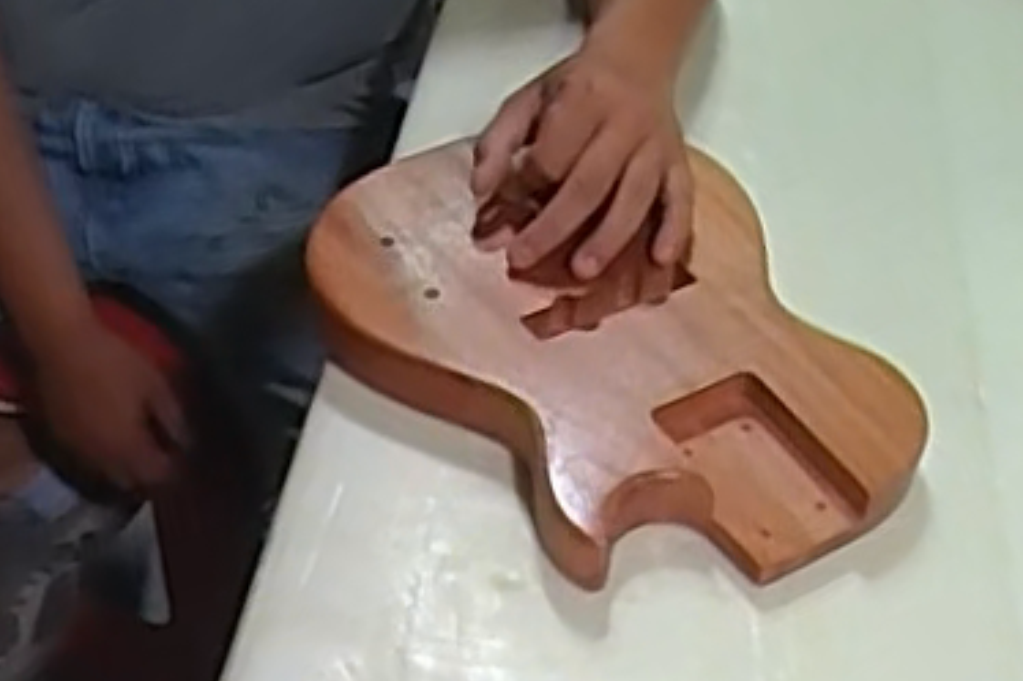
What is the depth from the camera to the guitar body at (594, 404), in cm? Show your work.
Opposite edges: (418, 150), (824, 557)
Real size across the view ≈ 27.6 cm
Apparent size = sqrt((824 - 418)^2 + (557 - 150)^2) = 575 px
Focal length ≈ 1520 px
Distance from the camera = focal length * real size / apparent size = 1520 * 27.6 / 575 = 73.0 cm
